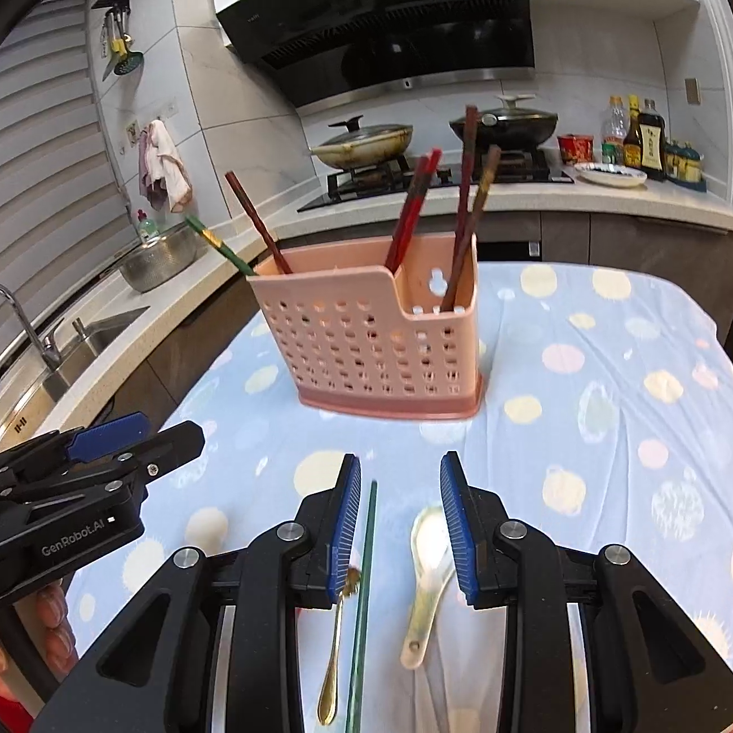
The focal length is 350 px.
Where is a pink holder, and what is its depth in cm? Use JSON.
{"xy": [352, 339], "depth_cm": 27.5}
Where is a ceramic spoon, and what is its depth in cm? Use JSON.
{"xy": [430, 546], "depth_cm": 21.7}
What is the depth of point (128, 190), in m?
0.811
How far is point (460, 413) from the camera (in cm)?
30.4
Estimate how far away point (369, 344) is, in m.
0.272
